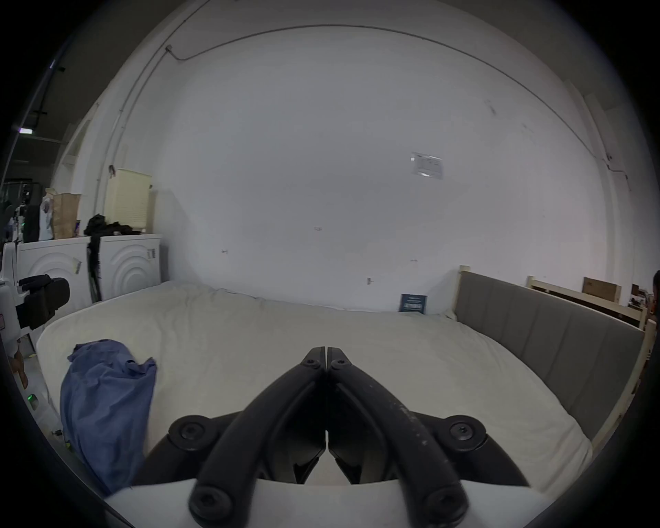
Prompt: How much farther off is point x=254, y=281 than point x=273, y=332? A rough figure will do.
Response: around 20 in

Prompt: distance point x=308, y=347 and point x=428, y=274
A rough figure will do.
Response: around 36 in

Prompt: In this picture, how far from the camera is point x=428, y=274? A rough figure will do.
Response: around 46 in

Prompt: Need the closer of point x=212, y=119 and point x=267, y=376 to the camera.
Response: point x=267, y=376

